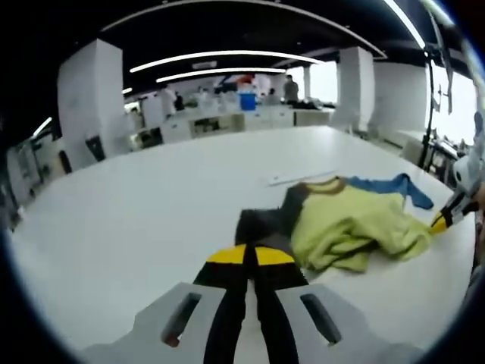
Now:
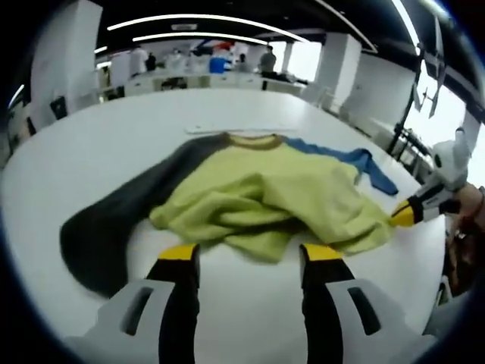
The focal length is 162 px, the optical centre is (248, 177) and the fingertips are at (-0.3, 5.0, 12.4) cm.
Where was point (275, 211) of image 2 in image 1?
[359, 239]
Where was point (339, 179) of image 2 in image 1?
[394, 210]
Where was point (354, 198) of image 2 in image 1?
[404, 221]
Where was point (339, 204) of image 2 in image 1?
[397, 227]
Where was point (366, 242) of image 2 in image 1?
[414, 250]
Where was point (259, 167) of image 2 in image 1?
[344, 211]
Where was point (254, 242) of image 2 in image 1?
[352, 261]
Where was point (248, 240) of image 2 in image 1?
[348, 261]
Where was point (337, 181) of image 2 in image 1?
[393, 212]
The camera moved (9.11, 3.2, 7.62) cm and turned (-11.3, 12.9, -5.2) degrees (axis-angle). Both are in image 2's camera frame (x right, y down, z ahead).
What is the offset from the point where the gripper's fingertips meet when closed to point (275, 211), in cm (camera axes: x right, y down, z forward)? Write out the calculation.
Same point in image 1: (359, 239)
Lens distortion: too large to triangulate
Estimated depth ≈ 16.2 cm
Right of the camera = (x - centre x) × depth / focal length = (275 - 248) × 16.2 / 162 = 2.7 cm
Down from the camera = (y - centre y) × depth / focal length = (211 - 177) × 16.2 / 162 = 3.4 cm
Offset = (right, down, depth) - fingertips = (2.7, 3.4, 16.2) - (-0.3, 5.0, 12.4) = (3.0, -1.6, 3.8) cm
Would the fingertips close on that exact spot? no
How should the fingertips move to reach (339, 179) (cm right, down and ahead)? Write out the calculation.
Same point in image 1: (394, 210)
Lens distortion: too large to triangulate
Estimated depth ≈ 18.4 cm
Right of the camera ≈ 11.7 cm
Down from the camera ≈ 0.2 cm
Offset = (right, down, depth) - fingertips = (11.7, 0.2, 18.4) - (-0.3, 5.0, 12.4) = (12.0, -4.8, 6.0) cm
Would the fingertips close on that exact spot? no
